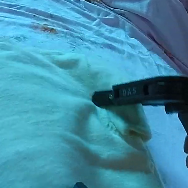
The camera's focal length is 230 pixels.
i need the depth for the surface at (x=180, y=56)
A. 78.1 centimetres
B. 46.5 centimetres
A. 78.1 centimetres
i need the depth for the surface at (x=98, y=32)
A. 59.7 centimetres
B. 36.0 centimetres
A. 59.7 centimetres
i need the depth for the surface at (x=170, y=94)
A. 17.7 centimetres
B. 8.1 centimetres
A. 17.7 centimetres
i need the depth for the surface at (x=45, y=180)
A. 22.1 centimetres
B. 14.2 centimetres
B. 14.2 centimetres
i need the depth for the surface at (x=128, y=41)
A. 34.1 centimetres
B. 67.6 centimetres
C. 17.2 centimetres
B. 67.6 centimetres
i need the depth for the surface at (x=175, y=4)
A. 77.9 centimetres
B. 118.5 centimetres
A. 77.9 centimetres
